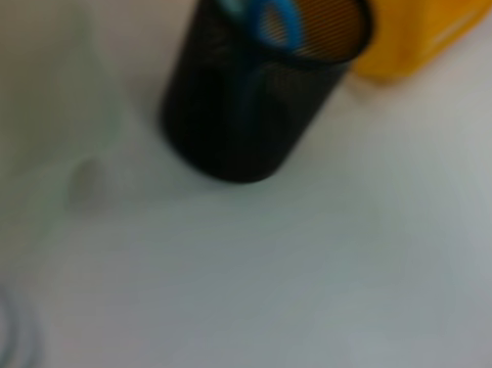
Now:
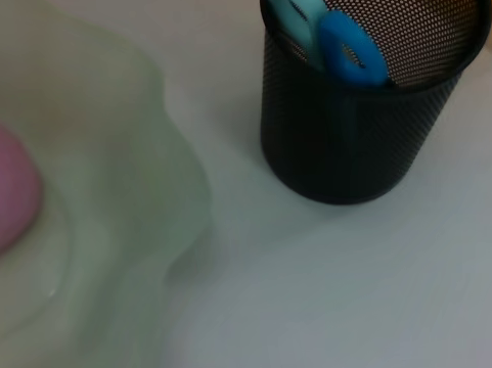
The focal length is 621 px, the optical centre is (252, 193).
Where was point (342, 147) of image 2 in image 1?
[245, 110]
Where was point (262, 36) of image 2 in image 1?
[173, 35]
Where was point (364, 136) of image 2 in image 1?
[267, 101]
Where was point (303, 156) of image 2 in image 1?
[205, 120]
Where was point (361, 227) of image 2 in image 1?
[237, 204]
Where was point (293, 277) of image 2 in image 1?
[172, 232]
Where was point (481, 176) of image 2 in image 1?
[337, 185]
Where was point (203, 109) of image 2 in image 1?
[111, 78]
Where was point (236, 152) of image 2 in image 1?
[136, 120]
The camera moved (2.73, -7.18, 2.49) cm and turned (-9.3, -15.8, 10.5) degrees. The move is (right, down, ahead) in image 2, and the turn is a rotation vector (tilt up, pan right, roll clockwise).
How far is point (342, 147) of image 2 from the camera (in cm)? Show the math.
In image 1: (245, 110)
Lens distortion: small
With the camera's turn undone = (245, 110) rotated by (9.3, 15.8, -10.5) degrees = (396, -14)
Disparity in y = -14 − 147 = -161 px
Pixels from centre = -14 − 193 = -207 px
Depth = (focal length × move down − pixels from centre × move ahead) / disparity = (621 × (-7.18) − (-207) × 2.49) / (-161) = (-4458.78 − (-515.43)) / (-161) = -3943.35 / (-161) = 24.5 cm
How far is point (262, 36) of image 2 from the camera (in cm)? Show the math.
In image 1: (173, 35)
Lens distortion: small
With the camera's turn undone = (173, 35) rotated by (9.3, 15.8, -10.5) degrees = (306, -75)
Disparity in y = -75 − 36 = -111 px
Pixels from centre = -75 − 193 = -268 px
Depth = (focal length × move down − pixels from centre × move ahead) / disparity = (621 × (-7.18) − (-268) × 2.49) / (-111) = (-4458.78 − (-667.32)) / (-111) = -3791.46 / (-111) = 34.2 cm
